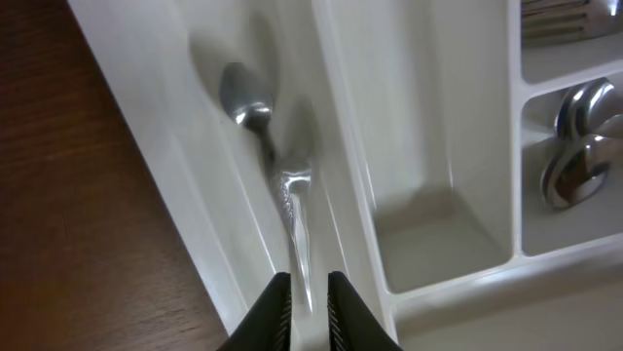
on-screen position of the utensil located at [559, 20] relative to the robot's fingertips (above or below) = above
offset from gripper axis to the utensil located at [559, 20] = 139 mm to the right / 73 mm up
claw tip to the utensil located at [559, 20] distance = 202 mm
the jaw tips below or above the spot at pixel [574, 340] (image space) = above
